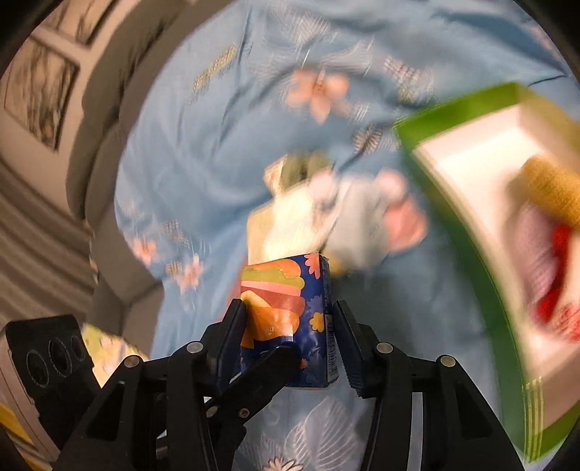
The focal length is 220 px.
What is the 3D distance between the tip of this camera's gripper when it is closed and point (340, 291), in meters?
0.098

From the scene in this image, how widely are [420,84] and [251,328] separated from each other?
34.5cm

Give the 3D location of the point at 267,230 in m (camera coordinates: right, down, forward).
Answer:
(-0.024, -0.019, 0.260)

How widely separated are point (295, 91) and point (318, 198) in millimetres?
177

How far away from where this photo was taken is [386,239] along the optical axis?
0.594 ft

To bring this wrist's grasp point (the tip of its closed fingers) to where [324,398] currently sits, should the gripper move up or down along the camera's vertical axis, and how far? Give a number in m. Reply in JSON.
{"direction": "down", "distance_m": 0.099}

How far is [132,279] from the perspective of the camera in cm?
71.7

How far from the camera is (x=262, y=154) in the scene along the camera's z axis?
34.1 centimetres

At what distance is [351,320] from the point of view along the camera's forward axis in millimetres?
93

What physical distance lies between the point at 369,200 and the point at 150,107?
0.455 meters

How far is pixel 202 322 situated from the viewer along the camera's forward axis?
1.228 ft

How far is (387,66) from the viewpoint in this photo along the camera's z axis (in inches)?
7.98

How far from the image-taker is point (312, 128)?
0.295 m

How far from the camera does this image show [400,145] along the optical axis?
0.182 meters

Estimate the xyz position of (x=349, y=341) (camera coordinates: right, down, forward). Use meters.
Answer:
(0.025, 0.038, 0.082)

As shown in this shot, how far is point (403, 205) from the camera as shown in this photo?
0.196 metres

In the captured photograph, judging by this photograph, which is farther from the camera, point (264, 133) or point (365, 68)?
point (264, 133)

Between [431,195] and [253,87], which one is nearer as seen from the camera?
[431,195]

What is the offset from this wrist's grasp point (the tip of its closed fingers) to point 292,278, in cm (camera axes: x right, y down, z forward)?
(0.1, -2.1, -1.9)

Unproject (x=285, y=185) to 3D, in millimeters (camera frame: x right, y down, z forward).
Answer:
(-4, -87, 308)

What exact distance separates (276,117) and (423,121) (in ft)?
0.695

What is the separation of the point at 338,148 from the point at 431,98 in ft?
0.550

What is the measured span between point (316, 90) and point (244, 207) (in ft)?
0.841

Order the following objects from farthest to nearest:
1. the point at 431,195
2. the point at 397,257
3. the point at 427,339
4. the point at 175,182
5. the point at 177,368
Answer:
the point at 175,182, the point at 397,257, the point at 431,195, the point at 427,339, the point at 177,368

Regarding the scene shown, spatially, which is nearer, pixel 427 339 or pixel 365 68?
pixel 427 339

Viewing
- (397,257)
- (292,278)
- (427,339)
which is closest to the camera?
(292,278)

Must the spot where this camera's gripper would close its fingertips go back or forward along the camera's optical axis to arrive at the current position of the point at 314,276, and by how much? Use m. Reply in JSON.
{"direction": "back", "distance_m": 0.023}
